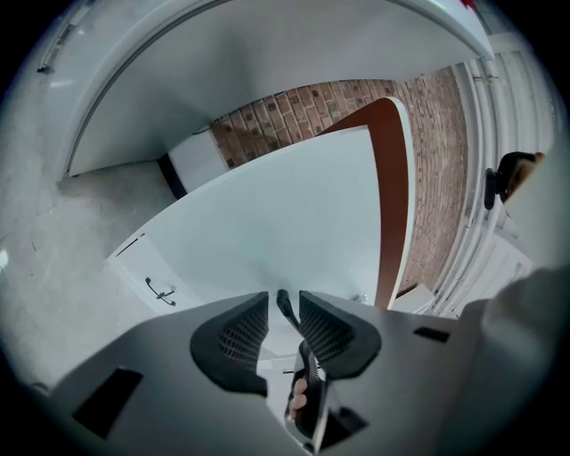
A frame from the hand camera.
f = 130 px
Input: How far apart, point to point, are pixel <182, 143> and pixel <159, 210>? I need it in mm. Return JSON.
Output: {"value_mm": 360}
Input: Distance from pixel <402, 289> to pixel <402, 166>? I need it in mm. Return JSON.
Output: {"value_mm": 2004}
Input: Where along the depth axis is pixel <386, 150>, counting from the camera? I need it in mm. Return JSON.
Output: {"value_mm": 130}
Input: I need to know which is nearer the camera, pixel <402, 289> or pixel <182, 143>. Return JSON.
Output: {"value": "pixel <182, 143>"}
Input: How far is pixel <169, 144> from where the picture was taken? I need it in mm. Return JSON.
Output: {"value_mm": 477}
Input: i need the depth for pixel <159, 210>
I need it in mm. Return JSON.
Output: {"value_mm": 504}
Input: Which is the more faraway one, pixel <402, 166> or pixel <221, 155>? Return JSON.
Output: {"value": "pixel <221, 155>"}
